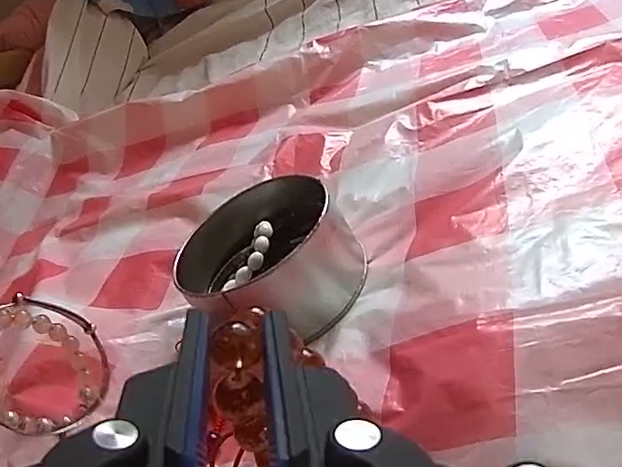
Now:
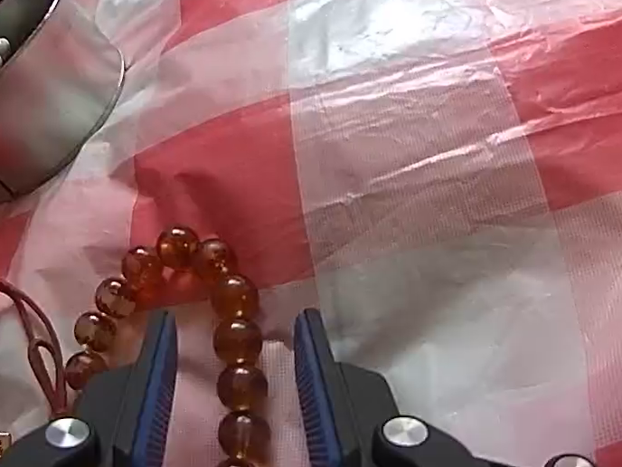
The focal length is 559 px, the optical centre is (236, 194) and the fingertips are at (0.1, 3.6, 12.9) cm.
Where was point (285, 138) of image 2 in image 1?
[508, 345]
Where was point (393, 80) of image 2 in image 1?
[585, 308]
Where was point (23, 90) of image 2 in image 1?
[294, 276]
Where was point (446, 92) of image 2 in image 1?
[619, 321]
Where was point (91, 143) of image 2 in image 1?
[348, 327]
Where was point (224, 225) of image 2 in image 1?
[460, 403]
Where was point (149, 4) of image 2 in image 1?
[387, 207]
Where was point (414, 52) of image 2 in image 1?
[600, 288]
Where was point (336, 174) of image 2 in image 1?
[540, 373]
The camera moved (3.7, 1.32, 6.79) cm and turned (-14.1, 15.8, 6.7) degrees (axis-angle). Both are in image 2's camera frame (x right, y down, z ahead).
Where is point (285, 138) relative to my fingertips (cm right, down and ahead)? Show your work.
In image 1: (508, 345)
Lens distortion: too large to triangulate
Depth by eye ≈ 15.1 cm
Right of the camera = (x − centre x) × depth / focal length = (285 − 236) × 15.1 / 559 = 1.3 cm
Down from the camera = (y − centre y) × depth / focal length = (138 − 194) × 15.1 / 559 = -1.5 cm
Offset = (right, down, depth) − fingertips = (1.3, -1.5, 15.1) − (0.1, 3.6, 12.9) = (1.2, -5.1, 2.2) cm
Between the fingers? no
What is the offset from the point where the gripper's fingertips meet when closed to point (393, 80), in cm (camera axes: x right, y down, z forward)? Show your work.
In image 1: (585, 308)
Lens distortion: too large to triangulate
Depth by eye ≈ 14.6 cm
Right of the camera ≈ 4.3 cm
Down from the camera ≈ -3.1 cm
Offset = (right, down, depth) − fingertips = (4.3, -3.1, 14.6) − (0.1, 3.6, 12.9) = (4.2, -6.7, 1.7) cm
Between the fingers? no
